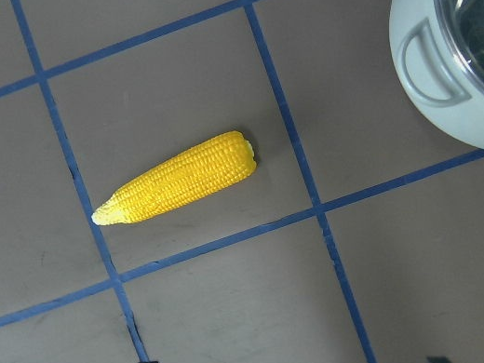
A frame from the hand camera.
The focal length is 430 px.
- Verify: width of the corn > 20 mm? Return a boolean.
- True
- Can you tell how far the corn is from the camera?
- Approximately 426 mm
